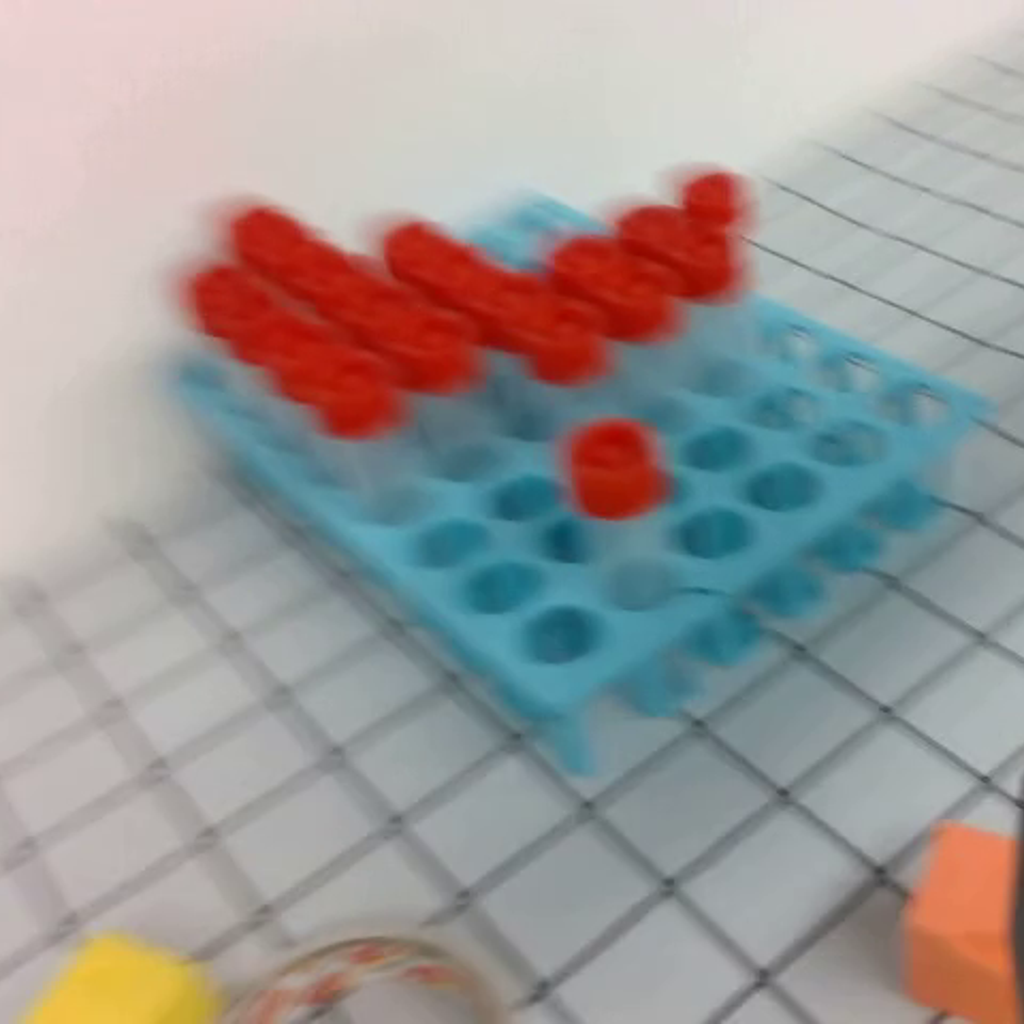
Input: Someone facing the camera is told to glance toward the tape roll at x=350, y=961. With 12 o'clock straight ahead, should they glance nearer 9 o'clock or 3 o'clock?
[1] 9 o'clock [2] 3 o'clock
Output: [2] 3 o'clock
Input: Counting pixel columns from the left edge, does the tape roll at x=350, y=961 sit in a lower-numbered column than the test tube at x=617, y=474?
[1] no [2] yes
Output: [2] yes
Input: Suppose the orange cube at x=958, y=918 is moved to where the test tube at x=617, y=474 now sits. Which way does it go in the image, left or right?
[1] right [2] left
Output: [2] left
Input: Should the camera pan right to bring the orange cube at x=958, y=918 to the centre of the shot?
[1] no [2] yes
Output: [2] yes
